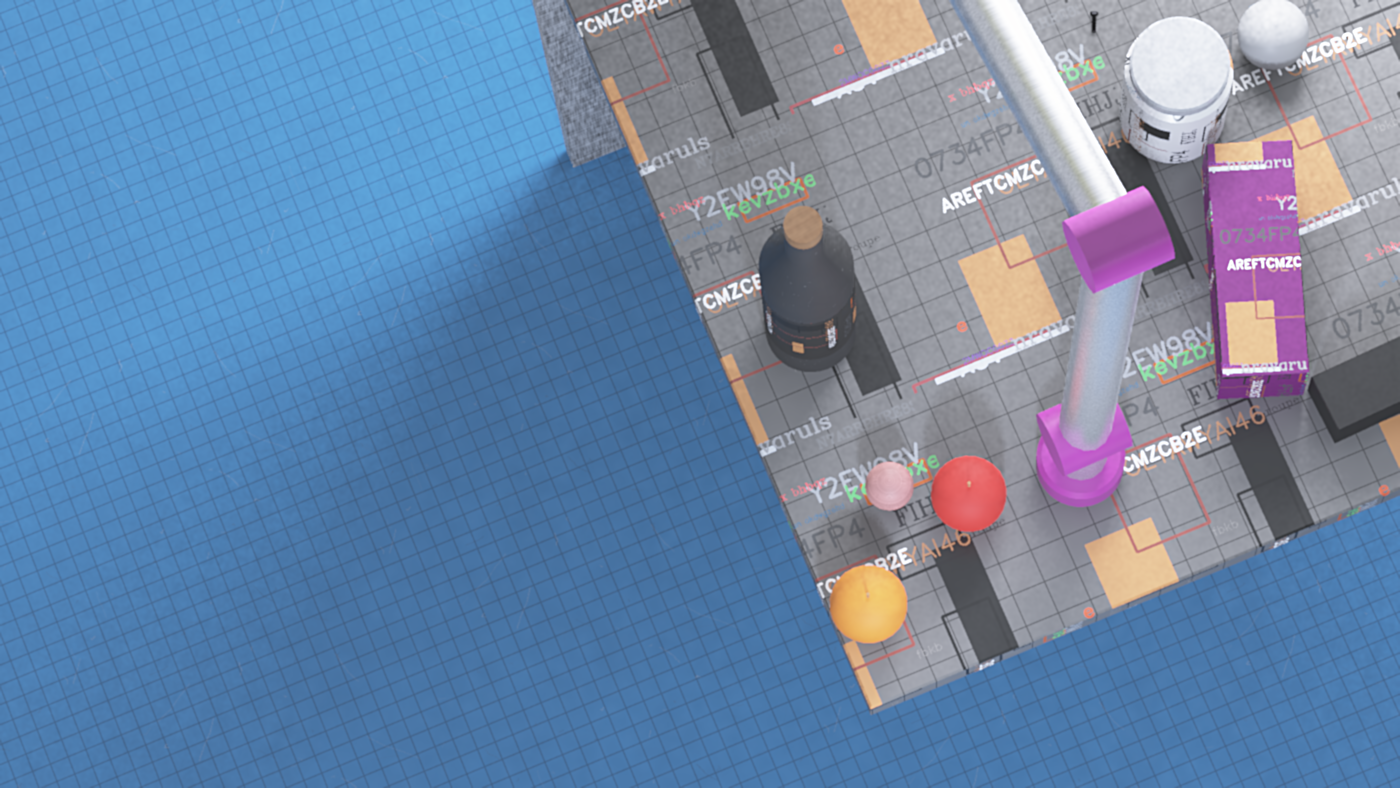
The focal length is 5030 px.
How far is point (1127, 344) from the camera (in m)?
3.705
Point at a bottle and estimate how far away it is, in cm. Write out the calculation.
Pixel: (808, 292)
Edge pixels: (761, 292), (854, 285)
Size in the image = √((854 − 761)² + (292 − 285)²) = 93 px
Real size ≈ 7.4 cm
Depth = focal length × real size ÷ size in the image = 5030 × 7.4 ÷ 93 = 400.2 cm
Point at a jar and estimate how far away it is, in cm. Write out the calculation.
Pixel: (1175, 90)
Edge pixels: (1123, 80), (1228, 99)
Size in the image = √((1228 − 1123)² + (99 − 80)²) = 107 px
Real size ≈ 8.7 cm
Depth = focal length × real size ÷ size in the image = 5030 × 8.7 ÷ 107 = 409.0 cm
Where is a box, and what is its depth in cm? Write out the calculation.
Pixel: (1255, 269)
Edge pixels: (1246, 142), (1264, 396)
Size in the image = √((1264 − 1246)² + (396 − 142)²) = 255 px
Real size ≈ 20.8 cm
Depth = focal length × real size ÷ size in the image = 5030 × 20.8 ÷ 255 = 410.3 cm
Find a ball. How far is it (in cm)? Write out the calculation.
Pixel: (1273, 34)
Edge pixels: (1238, 35), (1308, 35)
Size in the image = 1308 − 1238 = 70 px
Real size ≈ 5.8 cm
Depth = focal length × real size ÷ size in the image = 5030 × 5.8 ÷ 70 = 416.8 cm
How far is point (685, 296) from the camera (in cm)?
492.9
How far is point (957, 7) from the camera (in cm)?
359.4
